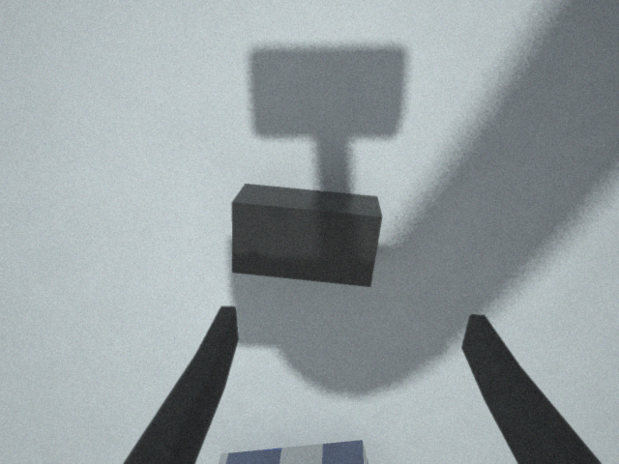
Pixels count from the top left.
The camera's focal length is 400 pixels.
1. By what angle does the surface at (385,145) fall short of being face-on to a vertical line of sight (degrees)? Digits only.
0
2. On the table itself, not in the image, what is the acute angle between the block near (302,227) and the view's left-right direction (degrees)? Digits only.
4
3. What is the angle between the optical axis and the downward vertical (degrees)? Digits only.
25
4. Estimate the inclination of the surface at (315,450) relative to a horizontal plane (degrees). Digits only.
90
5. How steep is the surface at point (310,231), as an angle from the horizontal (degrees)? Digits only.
0
